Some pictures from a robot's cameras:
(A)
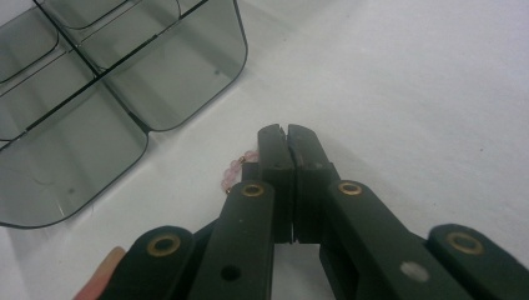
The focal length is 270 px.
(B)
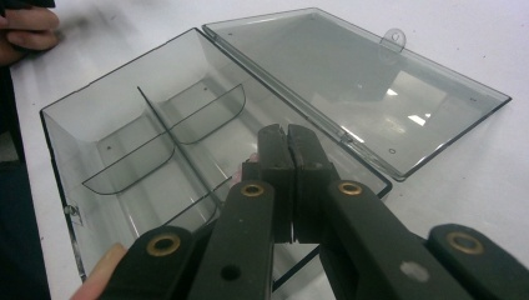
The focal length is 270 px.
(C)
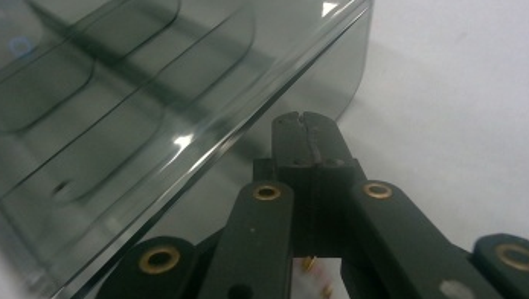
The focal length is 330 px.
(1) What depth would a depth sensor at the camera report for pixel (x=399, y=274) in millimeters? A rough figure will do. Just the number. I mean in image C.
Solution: 51
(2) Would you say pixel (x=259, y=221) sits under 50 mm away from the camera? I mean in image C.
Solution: no
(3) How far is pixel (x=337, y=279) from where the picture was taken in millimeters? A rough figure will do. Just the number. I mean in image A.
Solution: 69
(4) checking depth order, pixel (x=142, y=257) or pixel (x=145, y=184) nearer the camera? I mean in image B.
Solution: pixel (x=142, y=257)
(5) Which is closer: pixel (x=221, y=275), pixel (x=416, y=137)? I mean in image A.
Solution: pixel (x=221, y=275)
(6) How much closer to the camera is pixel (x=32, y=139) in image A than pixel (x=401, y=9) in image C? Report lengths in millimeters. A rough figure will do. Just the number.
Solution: 35
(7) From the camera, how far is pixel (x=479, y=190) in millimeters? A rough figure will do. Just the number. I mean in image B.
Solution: 146
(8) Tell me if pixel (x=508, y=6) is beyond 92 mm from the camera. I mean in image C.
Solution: yes
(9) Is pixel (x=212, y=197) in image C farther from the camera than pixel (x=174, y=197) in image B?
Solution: no
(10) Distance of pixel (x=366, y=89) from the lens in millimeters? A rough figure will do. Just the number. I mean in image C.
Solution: 149
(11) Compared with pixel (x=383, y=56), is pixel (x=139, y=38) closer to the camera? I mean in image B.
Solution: no
